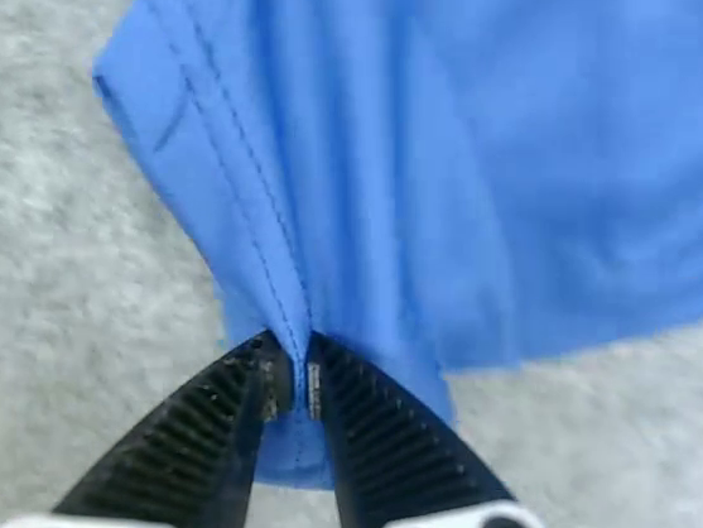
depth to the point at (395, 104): 0.126 metres.
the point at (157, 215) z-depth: 0.134 metres.
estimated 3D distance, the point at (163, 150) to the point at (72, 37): 0.028 metres.
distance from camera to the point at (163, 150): 0.120 metres.
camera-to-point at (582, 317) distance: 0.159 metres.
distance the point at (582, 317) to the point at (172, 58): 0.122 metres.
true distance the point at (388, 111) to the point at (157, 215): 0.059 metres.
